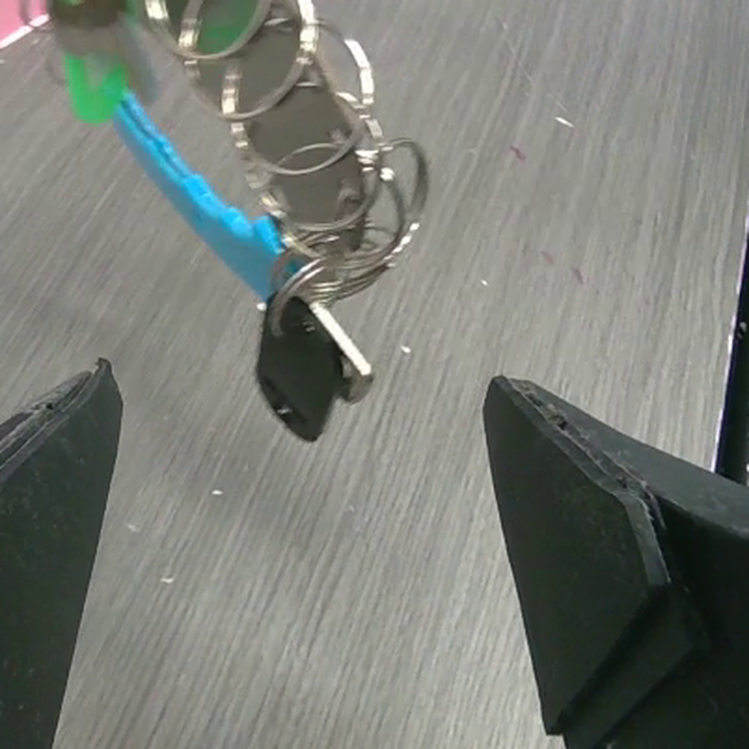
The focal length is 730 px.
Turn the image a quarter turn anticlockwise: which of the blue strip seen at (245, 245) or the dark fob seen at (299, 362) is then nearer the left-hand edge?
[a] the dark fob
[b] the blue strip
[b]
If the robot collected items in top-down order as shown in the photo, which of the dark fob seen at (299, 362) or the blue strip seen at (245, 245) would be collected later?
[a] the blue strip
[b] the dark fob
[b]
